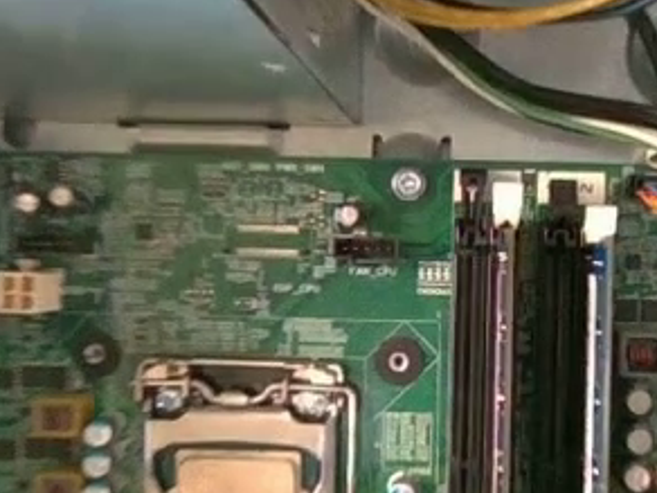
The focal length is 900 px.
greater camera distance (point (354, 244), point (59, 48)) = point (354, 244)
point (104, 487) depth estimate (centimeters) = 22.3
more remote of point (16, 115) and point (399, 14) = point (16, 115)
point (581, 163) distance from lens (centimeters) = 21.6
